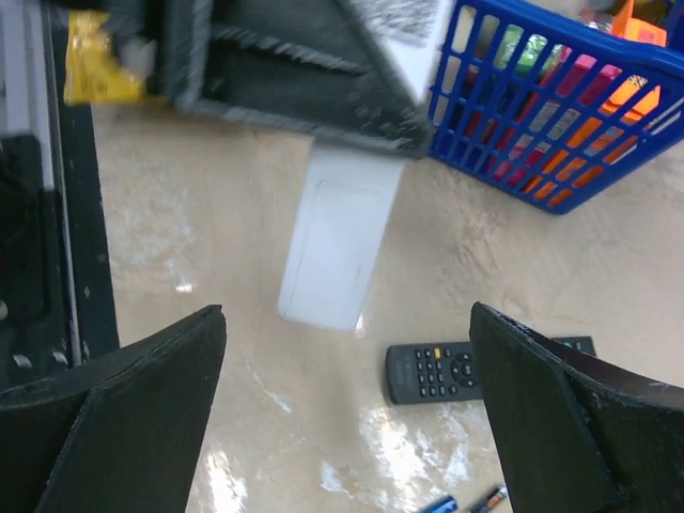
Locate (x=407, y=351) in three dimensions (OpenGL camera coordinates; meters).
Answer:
(0.046, -0.071, -0.339)

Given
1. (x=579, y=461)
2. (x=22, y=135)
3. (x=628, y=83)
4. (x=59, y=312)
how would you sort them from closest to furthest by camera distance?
(x=579, y=461), (x=628, y=83), (x=59, y=312), (x=22, y=135)

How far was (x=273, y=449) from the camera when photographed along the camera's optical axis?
329 millimetres

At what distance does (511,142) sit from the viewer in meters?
0.357

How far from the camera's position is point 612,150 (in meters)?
0.311

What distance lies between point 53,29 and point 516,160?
0.538 metres

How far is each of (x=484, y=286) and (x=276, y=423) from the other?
0.219 m

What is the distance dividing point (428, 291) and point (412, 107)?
10.23 inches

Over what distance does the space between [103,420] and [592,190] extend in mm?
394

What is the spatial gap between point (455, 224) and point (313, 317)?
26.9 centimetres

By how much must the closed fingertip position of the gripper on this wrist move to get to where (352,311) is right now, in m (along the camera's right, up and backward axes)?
(0.002, -0.003, -0.030)

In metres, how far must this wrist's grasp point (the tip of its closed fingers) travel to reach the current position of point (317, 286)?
0.029

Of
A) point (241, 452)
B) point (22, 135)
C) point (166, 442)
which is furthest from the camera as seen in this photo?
point (22, 135)

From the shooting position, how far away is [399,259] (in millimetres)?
396

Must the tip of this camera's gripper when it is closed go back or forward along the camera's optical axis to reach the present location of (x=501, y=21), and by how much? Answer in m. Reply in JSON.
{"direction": "forward", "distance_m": 0.109}

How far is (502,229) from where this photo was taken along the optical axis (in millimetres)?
414

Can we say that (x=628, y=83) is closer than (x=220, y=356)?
No

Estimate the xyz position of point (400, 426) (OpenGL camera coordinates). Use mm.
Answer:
(40, -133, -340)

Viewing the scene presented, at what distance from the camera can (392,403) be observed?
32.8 cm

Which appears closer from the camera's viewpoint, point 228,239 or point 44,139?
point 228,239

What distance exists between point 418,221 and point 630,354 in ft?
0.737

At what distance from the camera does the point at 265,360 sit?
1.162 feet

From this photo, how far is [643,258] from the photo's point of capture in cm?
41.1

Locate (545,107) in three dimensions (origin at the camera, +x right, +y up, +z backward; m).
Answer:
(0.145, 0.116, -0.311)

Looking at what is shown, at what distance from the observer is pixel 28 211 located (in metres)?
0.380

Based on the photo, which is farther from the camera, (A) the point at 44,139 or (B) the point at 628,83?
(A) the point at 44,139

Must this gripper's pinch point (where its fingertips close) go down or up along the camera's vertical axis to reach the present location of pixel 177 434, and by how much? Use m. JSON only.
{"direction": "down", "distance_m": 0.026}
